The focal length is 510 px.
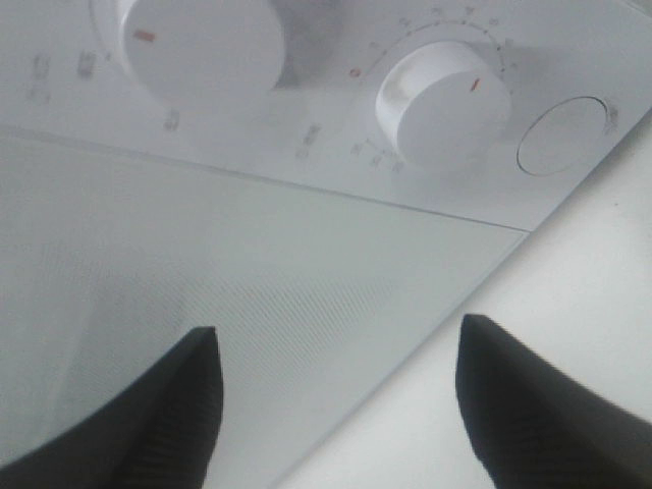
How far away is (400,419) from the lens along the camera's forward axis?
0.292 m

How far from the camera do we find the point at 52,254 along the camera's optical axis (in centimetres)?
18.0

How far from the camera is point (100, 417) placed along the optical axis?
0.249ft

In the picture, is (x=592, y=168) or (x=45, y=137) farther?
(x=592, y=168)

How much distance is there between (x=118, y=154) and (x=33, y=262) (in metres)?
0.058

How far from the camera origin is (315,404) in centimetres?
31.1

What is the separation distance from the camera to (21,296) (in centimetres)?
18.9

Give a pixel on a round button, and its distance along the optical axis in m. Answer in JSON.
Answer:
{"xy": [565, 133], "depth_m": 0.187}

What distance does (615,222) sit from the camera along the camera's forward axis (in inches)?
8.38

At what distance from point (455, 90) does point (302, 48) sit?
0.146ft

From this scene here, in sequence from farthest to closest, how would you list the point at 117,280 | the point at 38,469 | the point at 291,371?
the point at 291,371 > the point at 117,280 > the point at 38,469

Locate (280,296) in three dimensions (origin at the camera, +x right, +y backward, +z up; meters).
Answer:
(-0.021, -0.229, -0.032)

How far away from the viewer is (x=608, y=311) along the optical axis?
0.207 metres

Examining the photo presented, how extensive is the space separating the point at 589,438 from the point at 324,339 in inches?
7.64

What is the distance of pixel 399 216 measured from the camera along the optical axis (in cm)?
20.4

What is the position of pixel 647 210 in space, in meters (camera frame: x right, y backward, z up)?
(0.127, -0.203, 0.006)

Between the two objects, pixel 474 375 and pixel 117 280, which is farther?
pixel 117 280

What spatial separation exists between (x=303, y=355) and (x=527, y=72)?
0.572 feet
